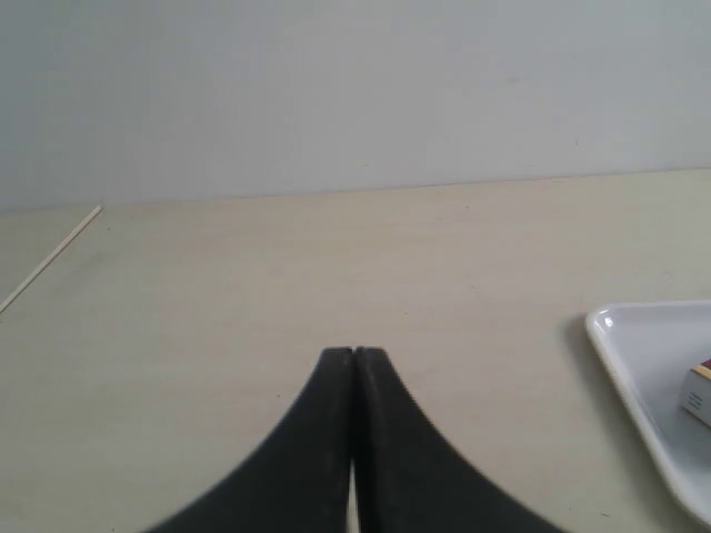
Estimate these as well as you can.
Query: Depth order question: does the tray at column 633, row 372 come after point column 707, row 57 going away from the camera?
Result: no
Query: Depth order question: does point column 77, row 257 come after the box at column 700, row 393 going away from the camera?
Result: yes
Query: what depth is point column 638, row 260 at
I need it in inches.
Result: 19.8
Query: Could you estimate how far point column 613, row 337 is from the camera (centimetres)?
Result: 41.4
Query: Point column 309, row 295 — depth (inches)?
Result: 19.7
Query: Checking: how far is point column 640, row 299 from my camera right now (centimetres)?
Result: 45.2
